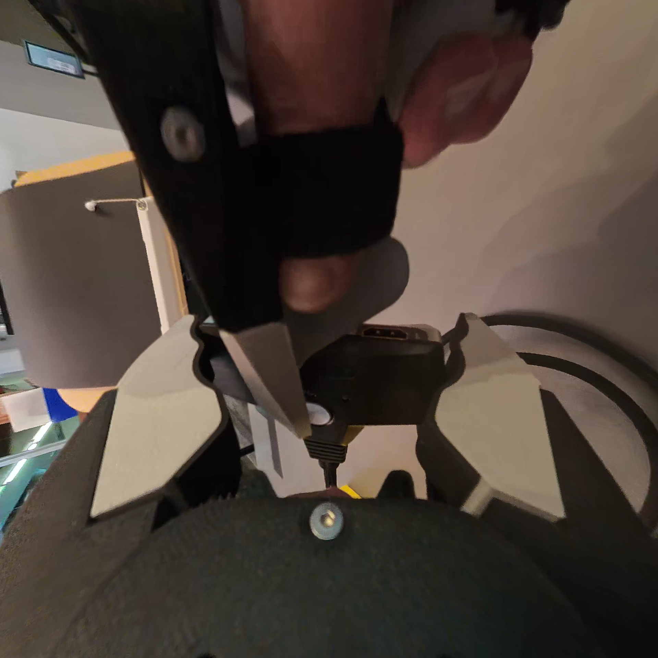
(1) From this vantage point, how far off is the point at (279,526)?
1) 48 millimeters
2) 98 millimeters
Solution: 1
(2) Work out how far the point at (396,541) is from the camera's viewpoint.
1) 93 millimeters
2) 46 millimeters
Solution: 2
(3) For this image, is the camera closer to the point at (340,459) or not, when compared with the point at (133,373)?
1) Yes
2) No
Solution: 2
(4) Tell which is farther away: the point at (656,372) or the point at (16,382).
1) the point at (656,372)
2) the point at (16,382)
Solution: 2
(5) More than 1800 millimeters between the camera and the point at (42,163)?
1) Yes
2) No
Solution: 1
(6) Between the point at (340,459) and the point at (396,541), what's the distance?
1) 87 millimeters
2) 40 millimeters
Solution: 1
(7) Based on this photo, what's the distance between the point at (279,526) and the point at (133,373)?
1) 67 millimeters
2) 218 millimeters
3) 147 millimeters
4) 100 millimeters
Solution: 1
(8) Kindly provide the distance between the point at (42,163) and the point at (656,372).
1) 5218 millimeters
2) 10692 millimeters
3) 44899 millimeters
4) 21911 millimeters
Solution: 1
